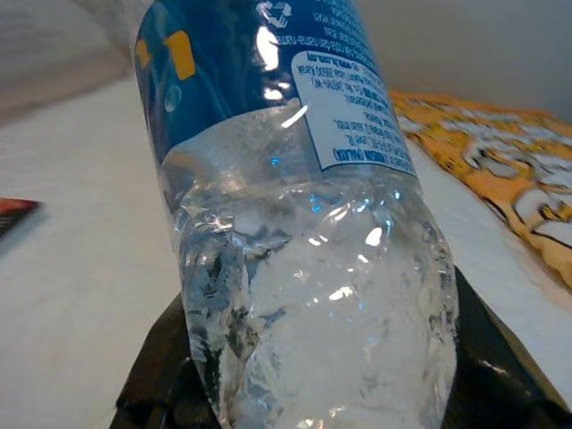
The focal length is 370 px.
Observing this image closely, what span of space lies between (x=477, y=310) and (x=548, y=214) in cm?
54.2

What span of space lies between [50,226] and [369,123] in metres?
0.408

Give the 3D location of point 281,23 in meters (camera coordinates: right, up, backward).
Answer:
(-0.001, 0.039, -0.073)

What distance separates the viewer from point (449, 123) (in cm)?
98.6

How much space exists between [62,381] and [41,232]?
7.20 inches

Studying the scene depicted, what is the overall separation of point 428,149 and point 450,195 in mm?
207

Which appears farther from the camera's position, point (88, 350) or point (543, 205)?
point (543, 205)

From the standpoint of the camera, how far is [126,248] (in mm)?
367

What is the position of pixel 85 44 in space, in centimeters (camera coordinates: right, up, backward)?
(-52.8, 44.9, -93.3)

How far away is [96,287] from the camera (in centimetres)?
31.7

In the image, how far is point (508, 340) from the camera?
6.5 cm

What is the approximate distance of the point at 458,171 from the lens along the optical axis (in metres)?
0.659

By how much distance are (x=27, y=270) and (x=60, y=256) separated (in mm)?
29

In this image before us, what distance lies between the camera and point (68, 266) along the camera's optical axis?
33.3 cm

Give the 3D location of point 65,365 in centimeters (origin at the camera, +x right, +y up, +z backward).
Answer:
(-15.8, -10.5, -25.6)

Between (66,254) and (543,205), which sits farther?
(543,205)

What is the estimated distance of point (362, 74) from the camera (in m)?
0.077

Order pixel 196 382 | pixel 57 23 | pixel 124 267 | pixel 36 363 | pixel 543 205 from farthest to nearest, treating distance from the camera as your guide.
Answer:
pixel 57 23
pixel 543 205
pixel 124 267
pixel 36 363
pixel 196 382

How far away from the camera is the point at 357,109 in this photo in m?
0.072

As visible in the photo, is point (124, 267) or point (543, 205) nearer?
point (124, 267)

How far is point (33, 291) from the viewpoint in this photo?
0.996ft

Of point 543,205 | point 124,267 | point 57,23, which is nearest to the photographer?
point 124,267
